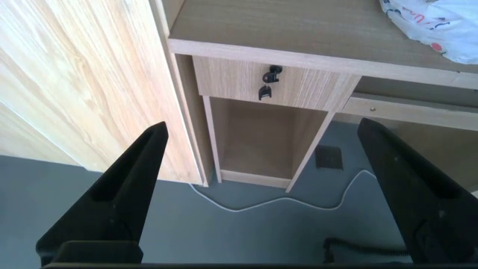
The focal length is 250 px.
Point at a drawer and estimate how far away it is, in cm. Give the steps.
Position in the image: (311, 89)
Endpoints: (196, 75), (350, 93)
Size in the image = √((350 − 196)² + (93 − 75)²) = 155 px
True size ≈ 28.7 cm
Depth = focal length × true size / size in the image = 250 × 28.7 / 155 = 46.3 cm
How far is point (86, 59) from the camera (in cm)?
42.6
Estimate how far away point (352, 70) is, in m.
0.383
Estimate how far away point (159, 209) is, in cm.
90.9
